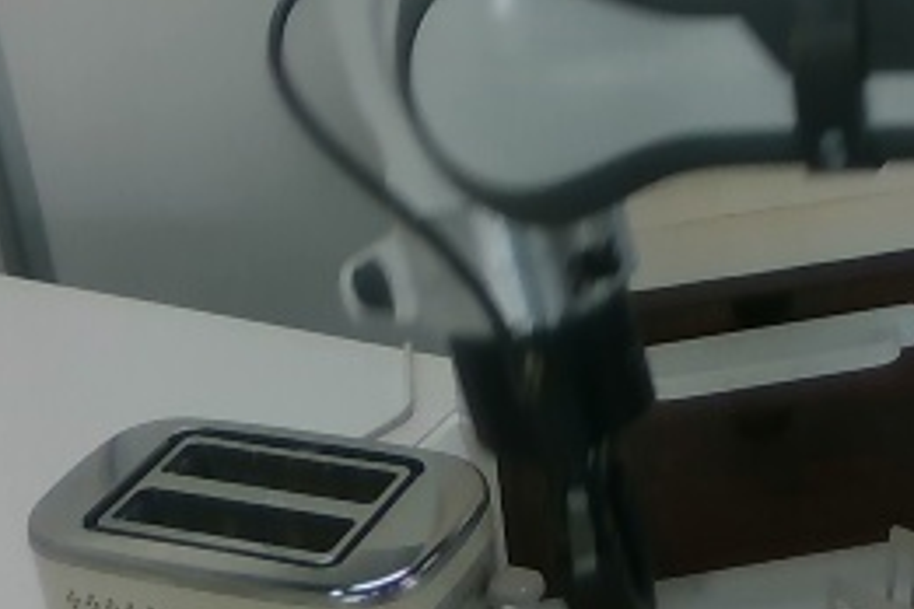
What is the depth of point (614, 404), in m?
0.82
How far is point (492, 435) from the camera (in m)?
0.83
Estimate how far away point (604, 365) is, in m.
0.81
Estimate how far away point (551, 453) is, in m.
0.82
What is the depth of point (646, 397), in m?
0.83
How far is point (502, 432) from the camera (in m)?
0.82
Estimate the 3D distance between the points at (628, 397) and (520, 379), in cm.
4.4
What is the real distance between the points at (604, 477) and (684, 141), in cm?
21.7
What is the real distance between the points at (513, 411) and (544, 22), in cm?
20.7
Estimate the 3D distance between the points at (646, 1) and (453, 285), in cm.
18.8
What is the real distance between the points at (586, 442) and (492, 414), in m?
0.04
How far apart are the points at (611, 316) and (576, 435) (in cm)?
4.7
